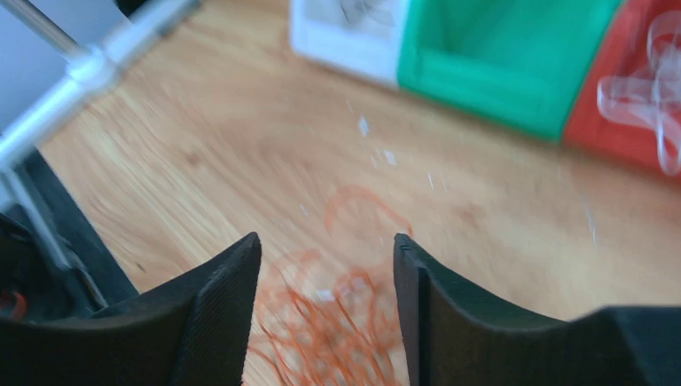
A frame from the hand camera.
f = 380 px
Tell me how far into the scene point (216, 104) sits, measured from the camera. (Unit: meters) 0.404 m.
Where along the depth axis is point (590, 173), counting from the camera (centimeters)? 23.8 cm.
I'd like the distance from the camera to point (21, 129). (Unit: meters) 0.485 m.
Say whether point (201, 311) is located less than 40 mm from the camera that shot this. No.
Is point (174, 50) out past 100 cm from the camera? No.
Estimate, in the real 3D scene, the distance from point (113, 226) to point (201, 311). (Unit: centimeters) 34.5 cm.
